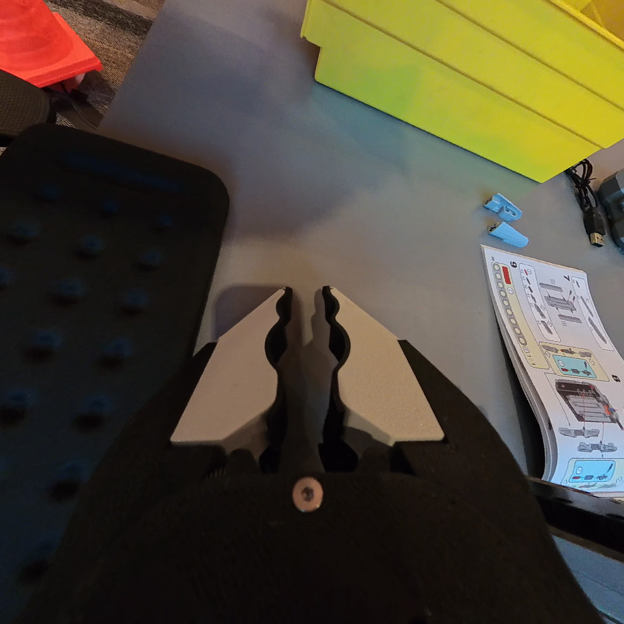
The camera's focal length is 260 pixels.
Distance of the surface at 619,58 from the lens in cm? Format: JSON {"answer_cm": 17.9}
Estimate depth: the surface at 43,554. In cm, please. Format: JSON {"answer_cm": 8.2}
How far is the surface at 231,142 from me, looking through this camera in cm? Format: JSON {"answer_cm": 18.1}
